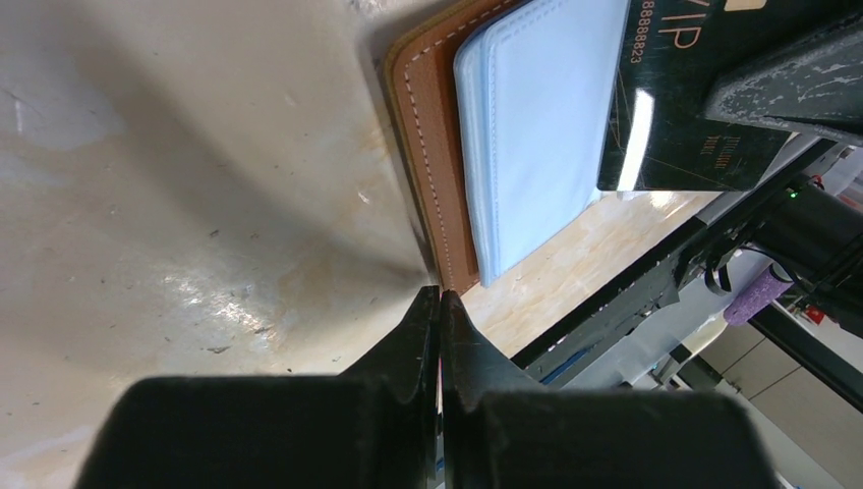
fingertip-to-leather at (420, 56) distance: 3 inches.
